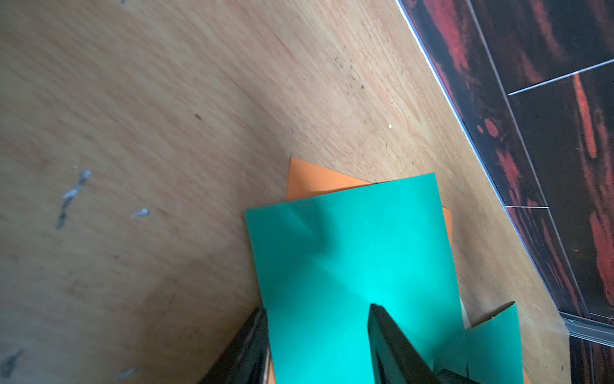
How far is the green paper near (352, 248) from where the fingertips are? About 5.0 cm from the green paper near (352, 248).
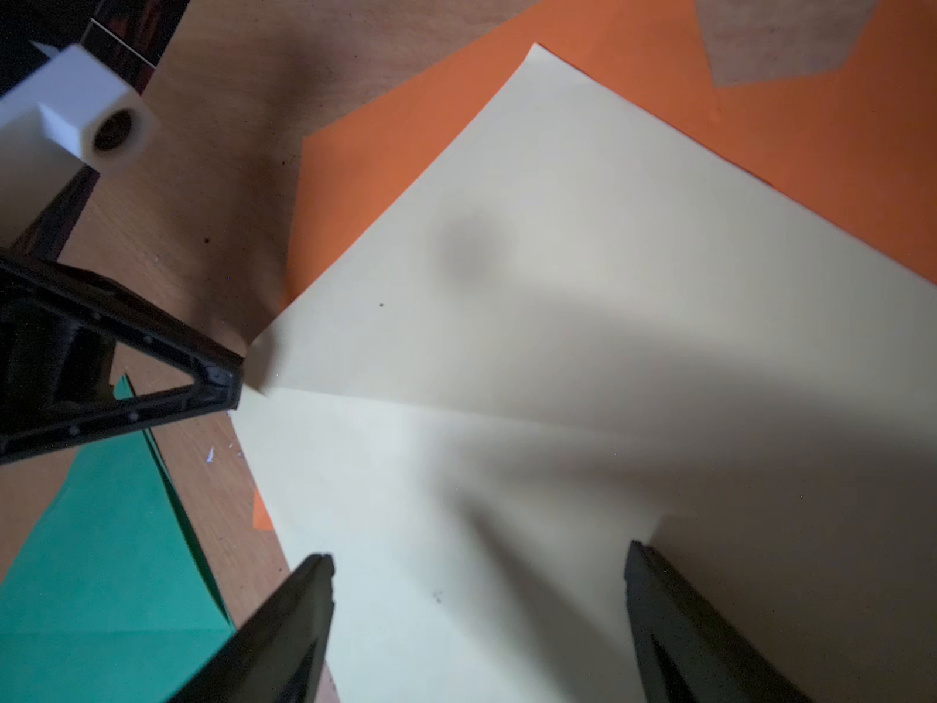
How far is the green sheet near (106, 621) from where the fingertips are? About 22.1 cm from the green sheet near (106, 621).
